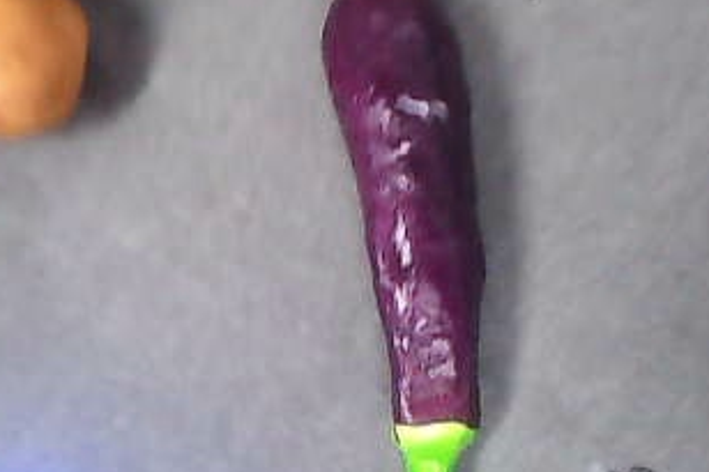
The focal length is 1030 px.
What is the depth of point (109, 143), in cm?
38.1
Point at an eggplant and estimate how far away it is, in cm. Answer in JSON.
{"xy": [394, 70], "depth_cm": 31.6}
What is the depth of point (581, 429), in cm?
32.5
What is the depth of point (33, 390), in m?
0.383
